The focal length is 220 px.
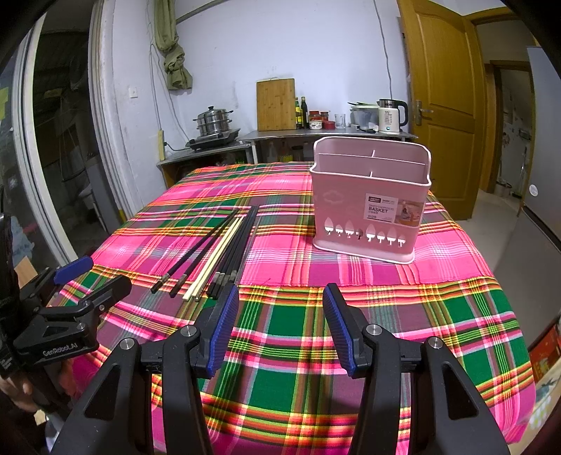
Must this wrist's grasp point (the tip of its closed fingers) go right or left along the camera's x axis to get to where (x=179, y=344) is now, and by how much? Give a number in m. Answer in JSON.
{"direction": "left", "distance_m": 0.037}

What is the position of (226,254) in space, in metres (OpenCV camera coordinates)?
(-0.075, 0.028, 0.305)

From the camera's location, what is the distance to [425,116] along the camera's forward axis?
42.56 inches

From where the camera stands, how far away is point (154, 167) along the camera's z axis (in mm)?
1331

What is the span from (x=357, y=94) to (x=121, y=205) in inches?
78.58

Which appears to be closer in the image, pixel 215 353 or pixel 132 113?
pixel 215 353

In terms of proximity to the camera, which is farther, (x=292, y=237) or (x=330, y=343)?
(x=292, y=237)

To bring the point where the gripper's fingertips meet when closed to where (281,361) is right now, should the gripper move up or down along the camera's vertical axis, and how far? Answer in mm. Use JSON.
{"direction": "down", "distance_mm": 74}

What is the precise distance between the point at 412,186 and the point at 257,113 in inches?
65.80

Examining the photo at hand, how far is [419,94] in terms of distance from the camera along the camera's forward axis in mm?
1010

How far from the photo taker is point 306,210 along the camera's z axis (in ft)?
1.293

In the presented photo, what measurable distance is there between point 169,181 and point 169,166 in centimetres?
12.0

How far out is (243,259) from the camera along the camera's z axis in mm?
293

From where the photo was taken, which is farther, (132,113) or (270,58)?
(270,58)

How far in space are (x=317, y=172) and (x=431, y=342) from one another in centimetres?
21.5

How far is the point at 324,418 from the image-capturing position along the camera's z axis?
11.7 cm

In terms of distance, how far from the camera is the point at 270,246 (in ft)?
1.022

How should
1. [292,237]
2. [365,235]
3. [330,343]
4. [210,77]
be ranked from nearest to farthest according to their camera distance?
[330,343] → [365,235] → [292,237] → [210,77]

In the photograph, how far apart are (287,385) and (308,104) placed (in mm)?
1783

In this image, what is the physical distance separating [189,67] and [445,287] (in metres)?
2.135

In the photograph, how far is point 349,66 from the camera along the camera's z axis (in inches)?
49.52

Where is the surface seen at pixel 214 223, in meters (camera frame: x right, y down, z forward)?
(-0.121, -0.022, 0.398)

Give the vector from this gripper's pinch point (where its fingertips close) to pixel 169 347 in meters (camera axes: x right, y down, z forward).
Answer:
(-0.041, 0.004, -0.065)

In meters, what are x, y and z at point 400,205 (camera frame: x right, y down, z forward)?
(0.137, -0.033, 0.214)

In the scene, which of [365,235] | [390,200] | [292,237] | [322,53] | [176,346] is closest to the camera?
[176,346]

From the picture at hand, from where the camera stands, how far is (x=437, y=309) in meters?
0.177

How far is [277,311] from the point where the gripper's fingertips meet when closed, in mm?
97
